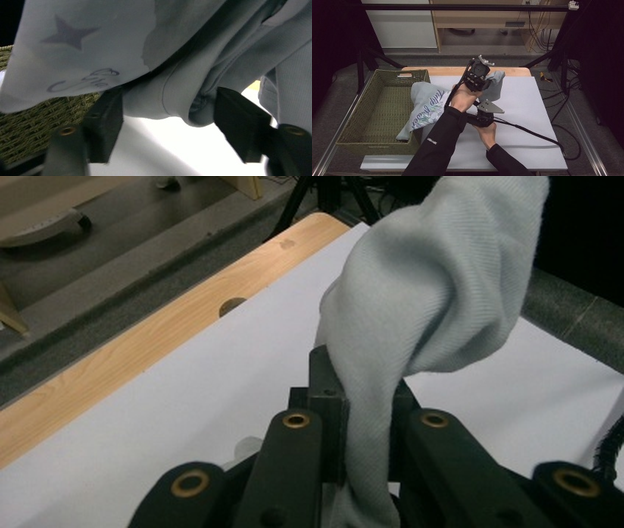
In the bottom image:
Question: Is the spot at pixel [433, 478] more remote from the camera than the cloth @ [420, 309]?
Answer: no

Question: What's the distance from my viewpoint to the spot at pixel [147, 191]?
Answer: 165.5 centimetres

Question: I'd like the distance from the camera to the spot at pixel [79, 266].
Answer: 139.5 centimetres

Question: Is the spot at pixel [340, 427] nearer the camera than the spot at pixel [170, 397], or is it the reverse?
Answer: the spot at pixel [340, 427]

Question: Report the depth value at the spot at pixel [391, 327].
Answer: 8.3 centimetres

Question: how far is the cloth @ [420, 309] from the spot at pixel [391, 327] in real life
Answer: 0.9 centimetres

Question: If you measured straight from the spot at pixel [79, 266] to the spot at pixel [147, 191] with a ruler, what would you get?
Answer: 55.7 centimetres

